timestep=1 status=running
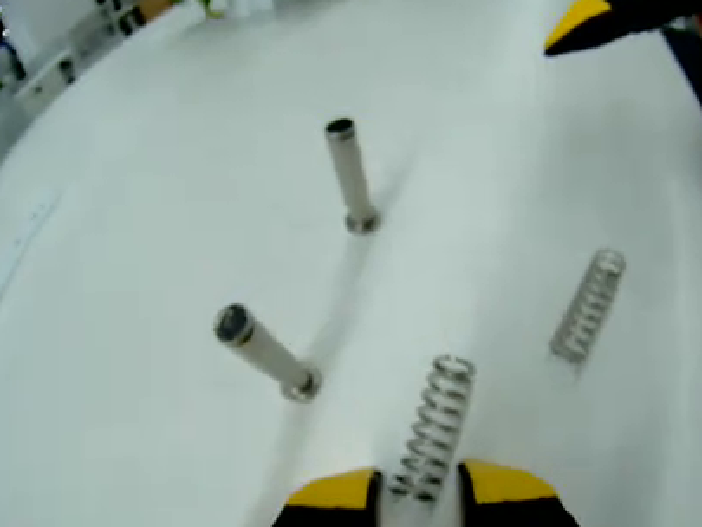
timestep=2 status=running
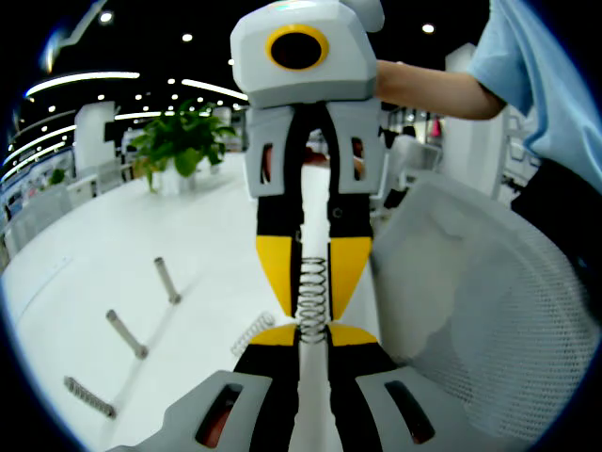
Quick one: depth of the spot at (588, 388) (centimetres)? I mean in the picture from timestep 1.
About 11.3 centimeters
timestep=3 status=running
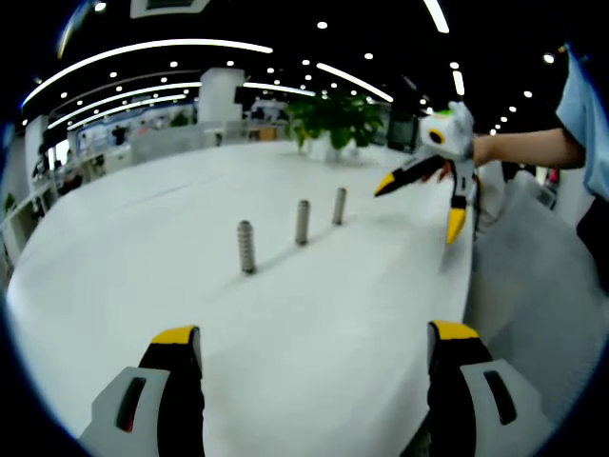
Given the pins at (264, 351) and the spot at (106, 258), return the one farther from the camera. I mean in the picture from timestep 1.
The spot at (106, 258)
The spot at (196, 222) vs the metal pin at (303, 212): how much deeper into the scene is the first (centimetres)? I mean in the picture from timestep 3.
About 4.7 centimeters
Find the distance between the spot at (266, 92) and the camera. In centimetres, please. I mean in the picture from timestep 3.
About 467.2 centimeters
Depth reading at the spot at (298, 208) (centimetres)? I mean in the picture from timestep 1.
About 19.3 centimeters
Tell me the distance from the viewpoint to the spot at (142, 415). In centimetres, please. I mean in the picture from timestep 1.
About 14.6 centimeters
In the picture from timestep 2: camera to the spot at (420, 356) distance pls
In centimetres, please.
About 14.3 centimeters
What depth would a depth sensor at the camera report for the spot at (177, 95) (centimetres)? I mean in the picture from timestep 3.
About 364.0 centimeters
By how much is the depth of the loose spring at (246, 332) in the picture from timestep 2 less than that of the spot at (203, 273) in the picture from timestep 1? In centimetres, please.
2.7 centimeters
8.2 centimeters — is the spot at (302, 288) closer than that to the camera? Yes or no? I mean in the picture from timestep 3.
No
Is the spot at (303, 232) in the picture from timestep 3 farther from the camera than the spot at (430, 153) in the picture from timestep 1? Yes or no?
Yes
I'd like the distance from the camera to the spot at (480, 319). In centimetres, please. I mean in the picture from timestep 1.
About 13.9 centimeters
